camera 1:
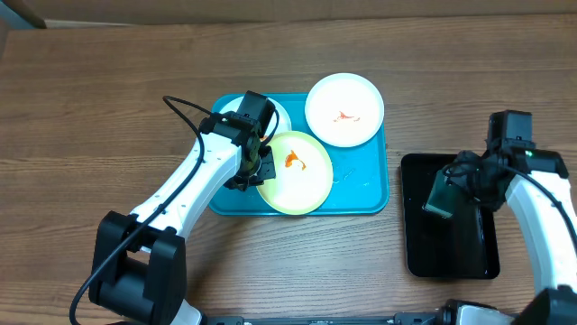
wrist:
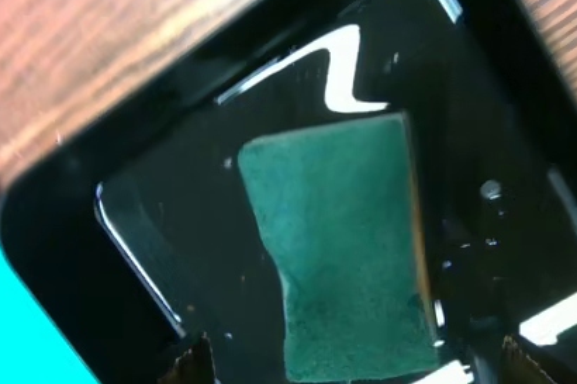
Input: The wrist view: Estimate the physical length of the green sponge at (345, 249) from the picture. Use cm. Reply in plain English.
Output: Best guess, 9.0 centimetres.
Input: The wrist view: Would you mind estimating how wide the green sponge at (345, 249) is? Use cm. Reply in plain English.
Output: Looks like 4.9 centimetres.
